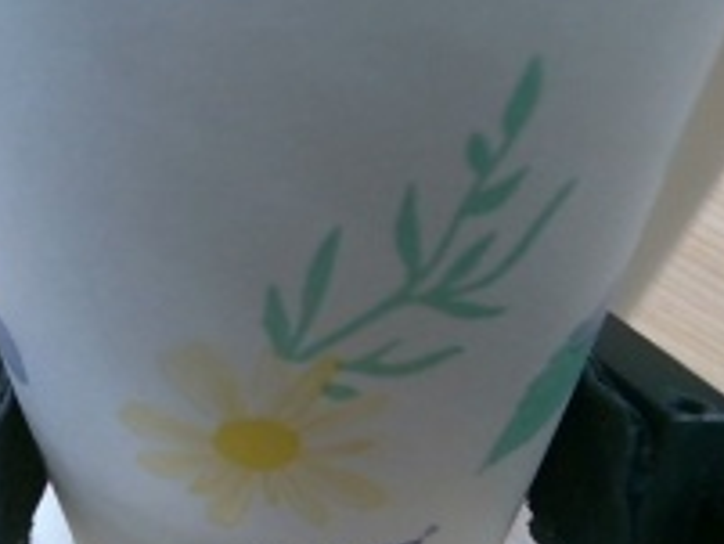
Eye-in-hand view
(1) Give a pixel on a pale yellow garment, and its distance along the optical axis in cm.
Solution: No pale yellow garment in this image
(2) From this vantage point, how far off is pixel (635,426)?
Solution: Roughly 7.7 cm
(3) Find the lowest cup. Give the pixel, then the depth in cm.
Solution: (311,207), 4.3 cm
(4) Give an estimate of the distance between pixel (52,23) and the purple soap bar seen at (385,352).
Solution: Not visible
